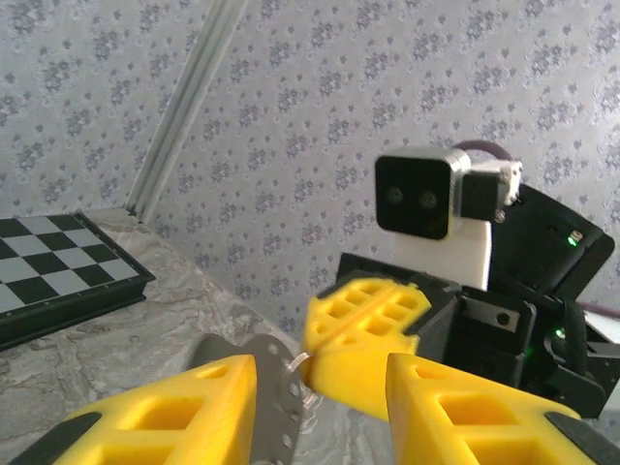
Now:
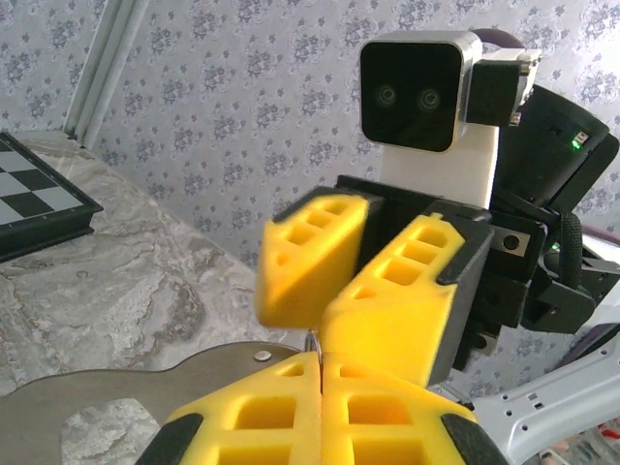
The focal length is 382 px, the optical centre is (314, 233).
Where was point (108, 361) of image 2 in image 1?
hidden
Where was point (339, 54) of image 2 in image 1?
[368, 135]
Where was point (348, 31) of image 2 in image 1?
[375, 115]
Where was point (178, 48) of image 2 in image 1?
[226, 135]
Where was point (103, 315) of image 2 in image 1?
[150, 378]
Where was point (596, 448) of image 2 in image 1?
out of view
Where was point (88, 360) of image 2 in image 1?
hidden
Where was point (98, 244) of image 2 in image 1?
[149, 311]
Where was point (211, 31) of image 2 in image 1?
[255, 120]
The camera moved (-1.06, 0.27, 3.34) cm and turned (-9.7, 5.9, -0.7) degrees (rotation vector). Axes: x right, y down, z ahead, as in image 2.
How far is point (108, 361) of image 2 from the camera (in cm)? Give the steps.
In image 1: hidden, so can't triangulate
Depth by eye ≈ 39.4 cm
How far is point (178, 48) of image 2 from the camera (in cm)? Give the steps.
In image 1: (226, 135)
Lens distortion: small
Corrected for the turn = (226, 135) rotated by (9.7, -5.9, 0.7) degrees = (178, 56)
Disparity in y = 56 - 48 = 8 px, too small to triangulate
Depth by eye ≈ 67.4 cm
